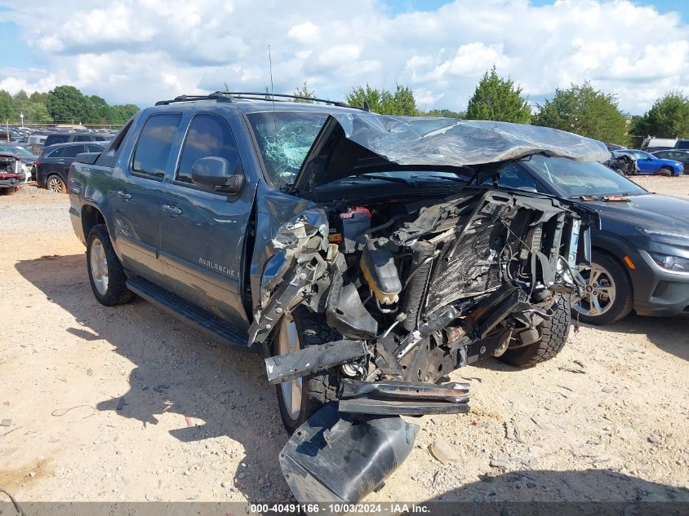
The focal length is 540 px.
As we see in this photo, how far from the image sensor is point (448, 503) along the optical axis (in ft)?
9.12

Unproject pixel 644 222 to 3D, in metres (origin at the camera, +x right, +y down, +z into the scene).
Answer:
(2.78, -0.33, 4.99)

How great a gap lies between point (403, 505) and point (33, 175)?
1995 cm

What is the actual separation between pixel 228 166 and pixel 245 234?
0.55 metres

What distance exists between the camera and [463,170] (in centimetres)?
415

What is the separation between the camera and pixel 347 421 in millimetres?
2686

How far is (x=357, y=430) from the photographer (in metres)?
2.71

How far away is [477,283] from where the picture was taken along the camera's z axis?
331 centimetres

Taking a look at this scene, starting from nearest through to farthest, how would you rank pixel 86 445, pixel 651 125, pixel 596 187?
pixel 86 445 < pixel 596 187 < pixel 651 125

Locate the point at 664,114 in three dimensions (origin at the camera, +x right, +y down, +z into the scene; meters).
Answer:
(29.72, -13.33, 50.02)

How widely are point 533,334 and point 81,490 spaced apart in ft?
9.70

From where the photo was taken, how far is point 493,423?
3.51m

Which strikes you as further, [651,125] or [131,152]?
[651,125]

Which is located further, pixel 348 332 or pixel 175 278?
pixel 175 278

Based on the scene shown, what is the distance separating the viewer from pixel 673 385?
404cm

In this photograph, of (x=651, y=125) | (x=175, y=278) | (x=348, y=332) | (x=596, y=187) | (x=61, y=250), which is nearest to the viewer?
(x=348, y=332)

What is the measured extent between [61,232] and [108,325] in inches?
231

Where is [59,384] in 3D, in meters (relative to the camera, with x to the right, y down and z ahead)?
(-2.14, 0.95, 4.05)

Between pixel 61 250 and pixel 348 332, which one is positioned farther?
pixel 61 250

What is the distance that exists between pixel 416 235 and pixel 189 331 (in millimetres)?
3043

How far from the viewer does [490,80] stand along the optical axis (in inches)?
968

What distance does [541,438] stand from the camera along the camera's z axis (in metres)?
3.35

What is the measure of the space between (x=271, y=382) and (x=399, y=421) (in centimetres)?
72
